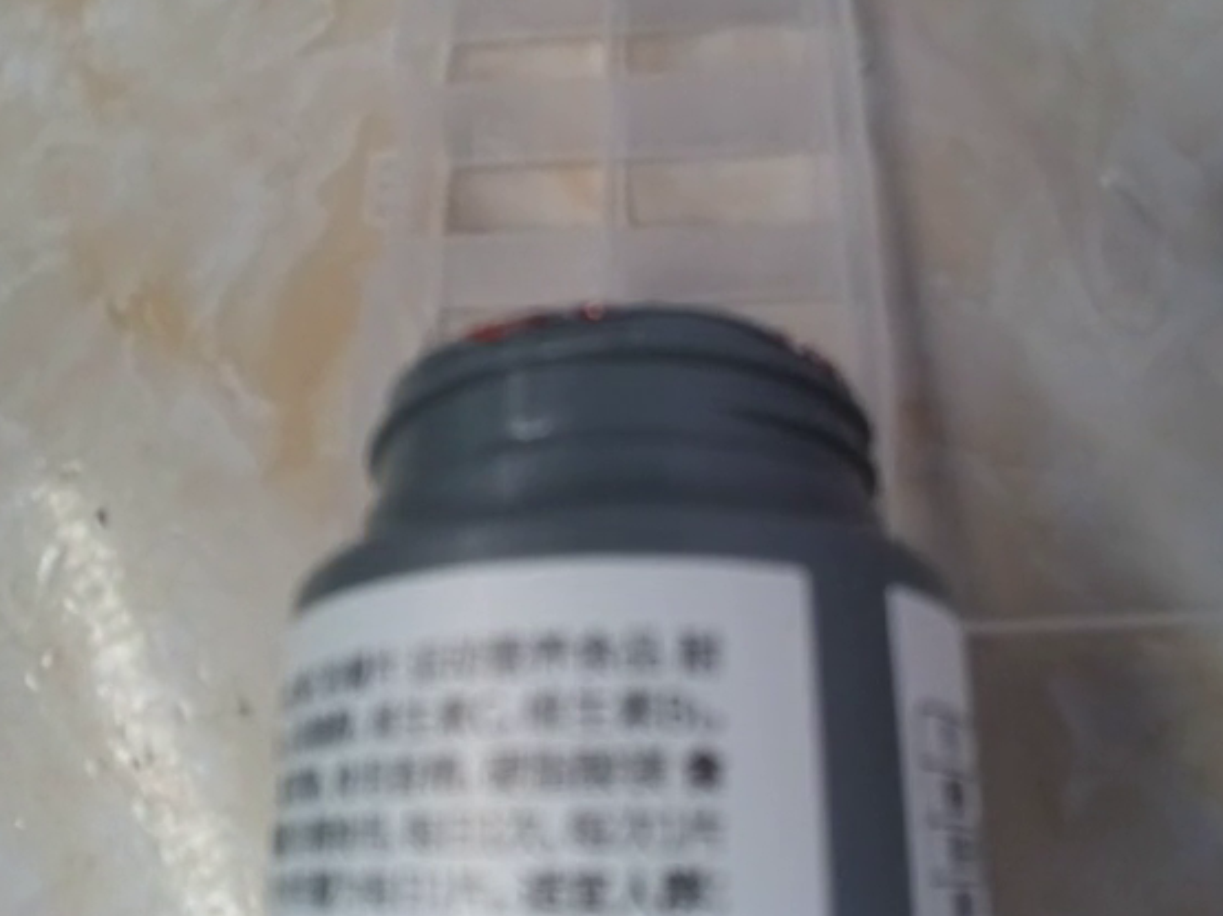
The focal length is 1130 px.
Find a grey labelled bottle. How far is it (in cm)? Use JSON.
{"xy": [628, 687], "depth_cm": 5.9}
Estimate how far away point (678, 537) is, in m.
0.06
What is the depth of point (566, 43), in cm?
18.4
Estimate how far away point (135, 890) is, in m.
0.14
